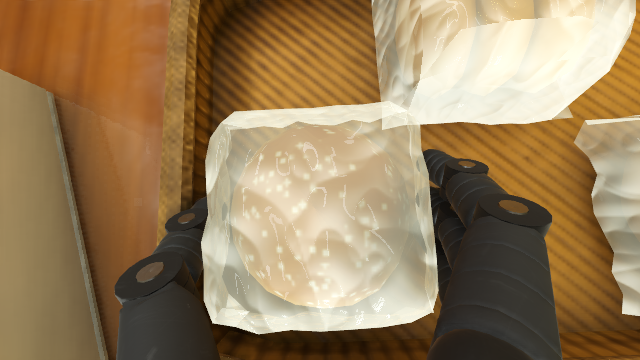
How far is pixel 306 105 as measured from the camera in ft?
0.58

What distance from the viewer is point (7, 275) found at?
127 mm

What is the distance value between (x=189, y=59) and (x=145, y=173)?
9.9 centimetres

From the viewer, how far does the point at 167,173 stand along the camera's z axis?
0.13 m

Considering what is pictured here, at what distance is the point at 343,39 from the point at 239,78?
0.298 feet

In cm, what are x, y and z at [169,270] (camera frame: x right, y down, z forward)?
(-5.5, 3.3, 8.1)

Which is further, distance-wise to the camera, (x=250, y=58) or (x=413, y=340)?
(x=250, y=58)

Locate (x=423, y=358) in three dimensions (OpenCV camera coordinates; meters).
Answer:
(0.059, 0.101, 0.127)

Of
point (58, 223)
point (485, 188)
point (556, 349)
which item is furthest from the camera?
point (58, 223)

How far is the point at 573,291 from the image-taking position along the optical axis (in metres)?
0.15

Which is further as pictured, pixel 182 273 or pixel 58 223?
pixel 58 223

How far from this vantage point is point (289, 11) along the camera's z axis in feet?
0.62

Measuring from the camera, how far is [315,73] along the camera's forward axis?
0.18m

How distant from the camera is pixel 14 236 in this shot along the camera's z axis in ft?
0.45

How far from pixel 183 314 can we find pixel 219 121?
0.15 metres

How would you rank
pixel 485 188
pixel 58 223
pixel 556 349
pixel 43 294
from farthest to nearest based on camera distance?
pixel 58 223
pixel 43 294
pixel 485 188
pixel 556 349

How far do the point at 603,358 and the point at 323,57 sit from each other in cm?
24.3

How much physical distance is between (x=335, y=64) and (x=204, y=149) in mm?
121

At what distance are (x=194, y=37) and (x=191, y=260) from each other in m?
0.14

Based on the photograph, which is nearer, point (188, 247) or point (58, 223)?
point (188, 247)

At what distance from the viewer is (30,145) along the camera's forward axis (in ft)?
0.53

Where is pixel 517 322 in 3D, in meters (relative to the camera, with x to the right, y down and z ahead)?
(0.033, 0.024, 0.038)

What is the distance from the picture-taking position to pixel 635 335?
13.5 cm
